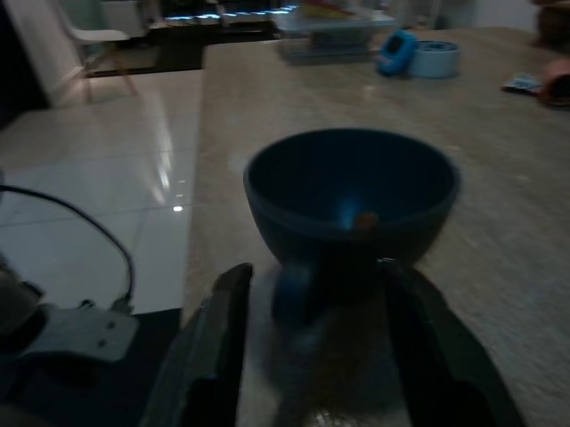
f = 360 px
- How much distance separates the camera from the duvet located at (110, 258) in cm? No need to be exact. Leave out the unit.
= No duvet in view.
- Point to a bowl, then give the depth in cm.
= (352, 201), 24 cm
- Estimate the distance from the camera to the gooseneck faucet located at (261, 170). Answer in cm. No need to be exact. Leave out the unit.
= Not visible.
